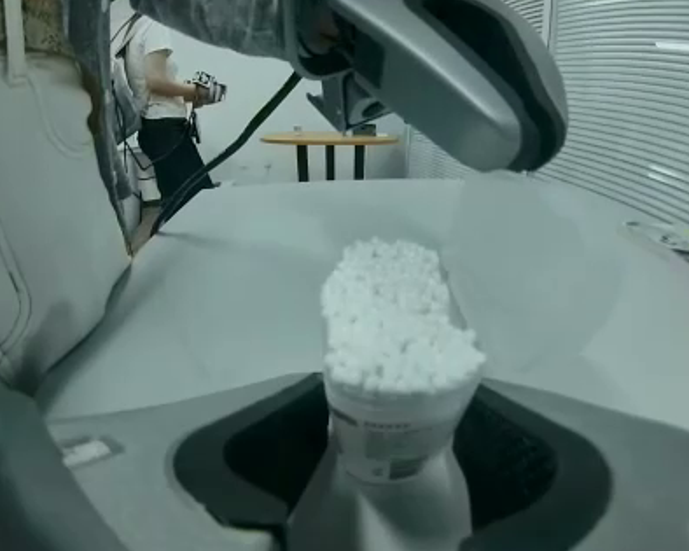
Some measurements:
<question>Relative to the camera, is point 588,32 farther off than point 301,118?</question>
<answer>no</answer>
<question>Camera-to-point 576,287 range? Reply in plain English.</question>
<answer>Around 8 inches.</answer>
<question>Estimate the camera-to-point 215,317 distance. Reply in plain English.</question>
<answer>I'd estimate 7 inches.</answer>
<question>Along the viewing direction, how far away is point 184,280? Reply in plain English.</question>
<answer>Estimated at 9 inches.</answer>
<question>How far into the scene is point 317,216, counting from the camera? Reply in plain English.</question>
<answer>14 inches or so.</answer>
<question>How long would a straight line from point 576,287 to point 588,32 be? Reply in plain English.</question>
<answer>Straight line: 38 inches.</answer>
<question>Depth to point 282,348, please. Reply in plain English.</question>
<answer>7 inches, roughly.</answer>
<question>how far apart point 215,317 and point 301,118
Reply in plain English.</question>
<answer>~106 inches</answer>
